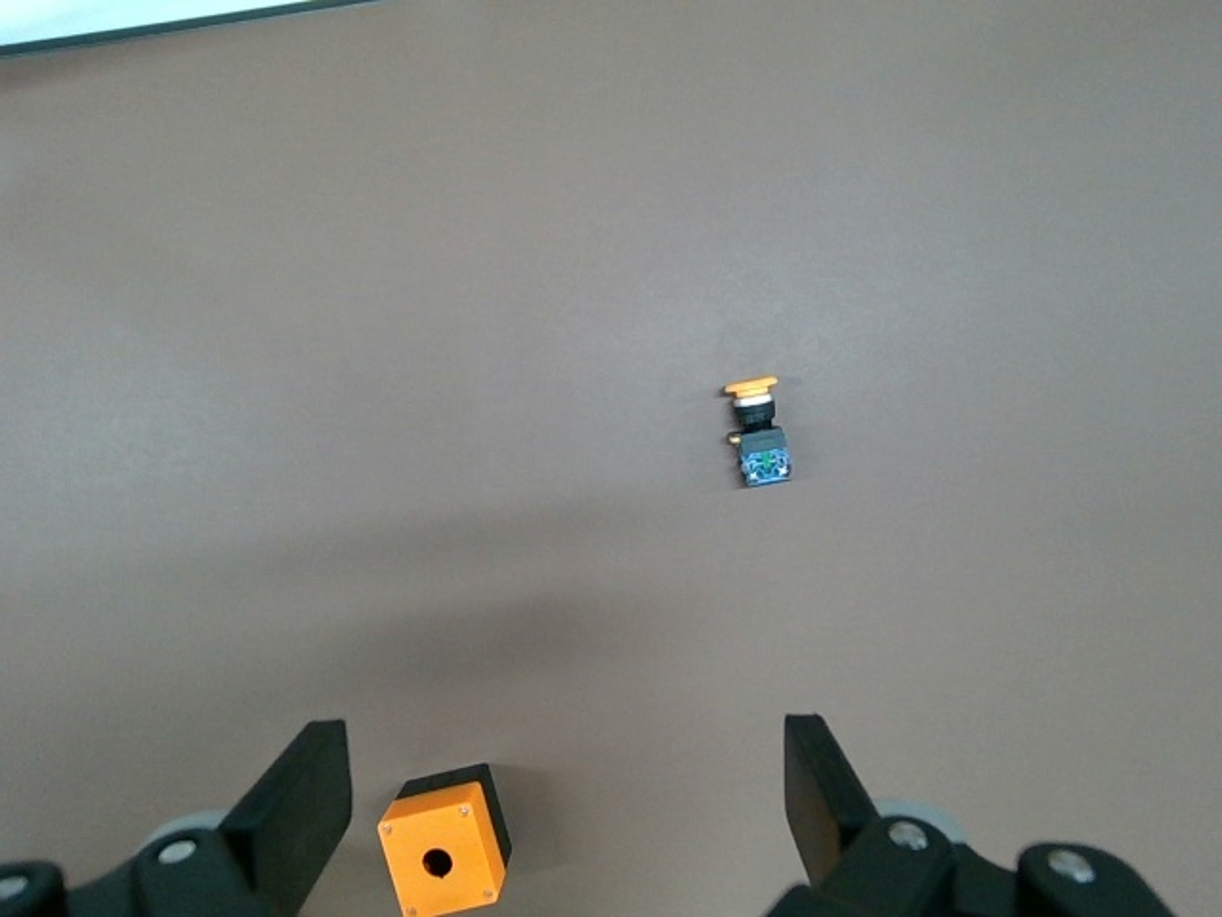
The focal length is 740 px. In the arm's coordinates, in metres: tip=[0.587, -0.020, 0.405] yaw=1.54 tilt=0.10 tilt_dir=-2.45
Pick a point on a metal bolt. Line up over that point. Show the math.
Metal bolt: pixel (1066, 864)
Where the gripper would land: (631, 515)
Offset right in the image ≈ 0.073 m
Offset up in the image ≈ 0.010 m, after correcting for the viewing angle (in raw pixels, the point is below the landing spot)
Image right, in the arm's axes = (cos(yaw), sin(yaw)) = (cos(1.54), sin(1.54)) = (0.031, 1.000)
Image up, in the arm's axes = (-sin(yaw), cos(yaw)) = (-1.000, 0.031)
Move = offset right × image right + offset up × image up = 0.073 × (0.031, 1.000) + 0.010 × (-1.000, 0.031) = (-0.008, 0.073) m
Goal = tip + move = (0.587, -0.020) + (-0.008, 0.073) = (0.579, 0.053) m
Distance to move = √((-0.008)² + 0.073²) = 0.073 m
Lined up to begin with (within 0.02 m)? 0.073 ≥ 0.02, so no
